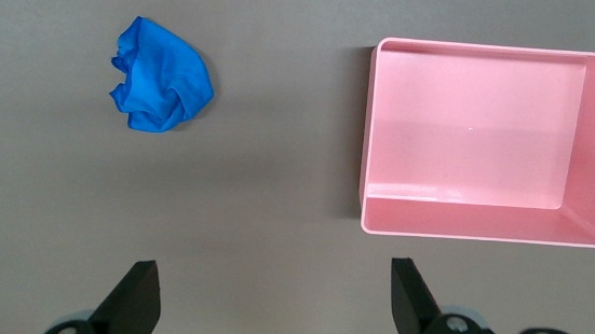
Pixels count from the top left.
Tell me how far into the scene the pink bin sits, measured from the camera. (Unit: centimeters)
about 59.5 cm
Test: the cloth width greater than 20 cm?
no
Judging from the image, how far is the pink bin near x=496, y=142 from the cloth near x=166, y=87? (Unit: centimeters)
about 46.3 cm
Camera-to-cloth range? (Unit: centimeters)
about 54.6 cm
